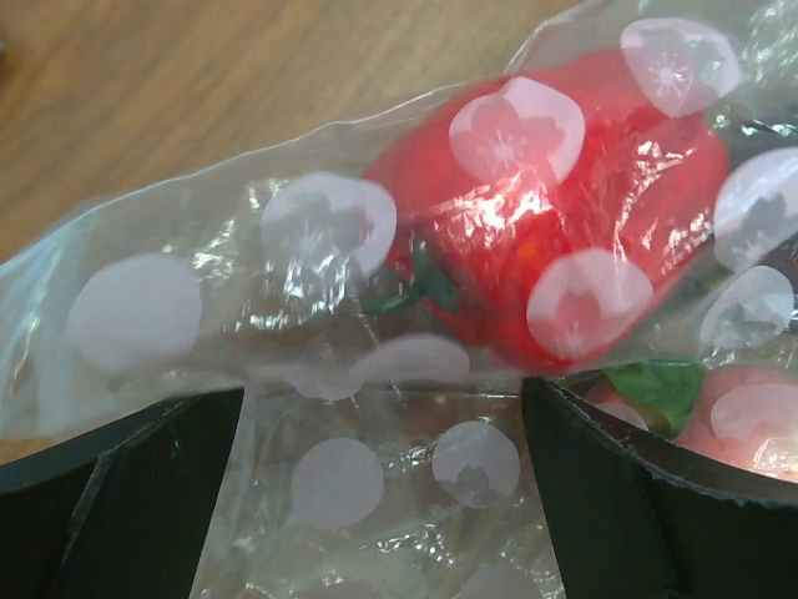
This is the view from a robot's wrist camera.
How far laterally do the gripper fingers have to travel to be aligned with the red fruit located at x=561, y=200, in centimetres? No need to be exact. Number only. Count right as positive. 5
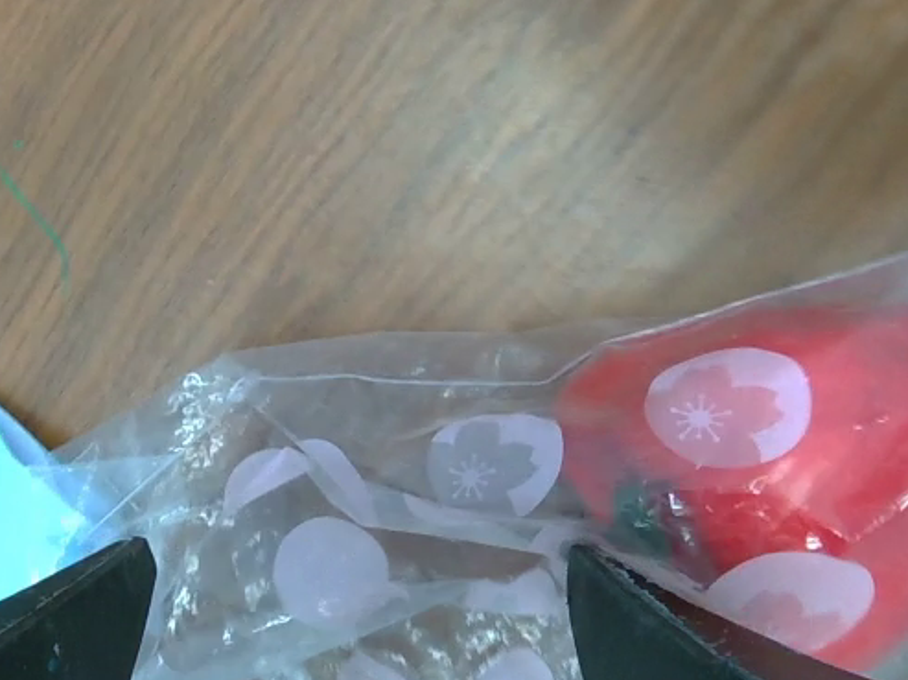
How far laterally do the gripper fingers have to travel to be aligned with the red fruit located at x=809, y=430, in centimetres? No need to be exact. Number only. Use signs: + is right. 11
